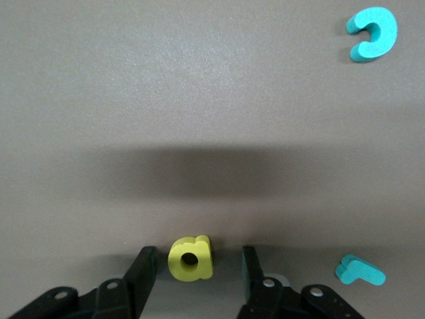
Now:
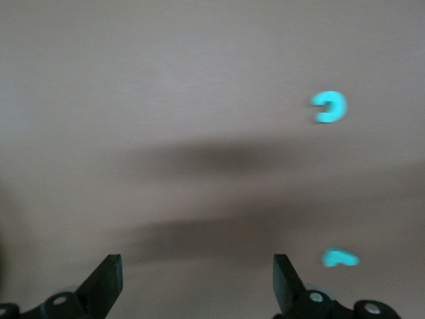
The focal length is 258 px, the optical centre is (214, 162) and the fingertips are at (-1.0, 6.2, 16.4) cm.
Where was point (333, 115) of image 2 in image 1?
[379, 46]
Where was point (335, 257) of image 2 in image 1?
[355, 270]
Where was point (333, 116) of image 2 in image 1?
[379, 47]
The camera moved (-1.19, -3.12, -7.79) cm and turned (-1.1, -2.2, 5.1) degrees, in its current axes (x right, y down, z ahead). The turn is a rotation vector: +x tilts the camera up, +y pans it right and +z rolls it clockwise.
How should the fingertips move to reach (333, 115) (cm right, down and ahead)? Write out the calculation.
Match in image 1: (379, 46)
Lens distortion: small
With the camera's turn undone = (379, 46) rotated by (1.1, 2.2, -5.1) degrees = (383, 22)
Parallax in y = 22 - 115 = -93 px
Pixels from centre = 22 - 162 = -140 px
Depth = (focal length · move down - pixels from centre · move ahead) / parallax = (258 · (-3.12) - (-140) · (-7.79)) / (-93) = (-804.96 - 1090.6) / (-93) = -1895.56 / (-93) = 20.4 cm
Right of the camera = (x - centre x) · depth / focal length = (333 - 214) · 20.4 / 258 = 9.4 cm
Down from the camera = (y - centre y) · depth / focal length = (115 - 162) · 20.4 / 258 = -3.7 cm
Offset = (right, down, depth) - fingertips = (9.4, -3.7, 20.4) - (-1.0, 6.2, 16.4) = (10.4, -9.9, 4.0) cm
Would the fingertips close on that exact spot? no
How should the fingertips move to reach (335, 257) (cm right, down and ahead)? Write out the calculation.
Match in image 1: (355, 270)
Lens distortion: small
With the camera's turn undone = (355, 270) rotated by (1.1, 2.2, -5.1) degrees = (376, 253)
Parallax in x = 376 - 335 = 41 px
Pixels from centre = 376 - 214 = 162 px
Depth = (focal length · move right - pixels from centre · move ahead) / parallax = (258 · (-1.19) - 162 · (-7.79)) / 41 = (-307.02 - (-1261.98)) / 41 = 954.96 / 41 = 23.3 cm
Right of the camera ≈ 11.0 cm
Down from the camera ≈ 8.7 cm
Offset = (right, down, depth) - fingertips = (11.0, 8.7, 23.3) - (-1.0, 6.2, 16.4) = (12.0, 2.5, 6.9) cm
Would the fingertips close on that exact spot? no
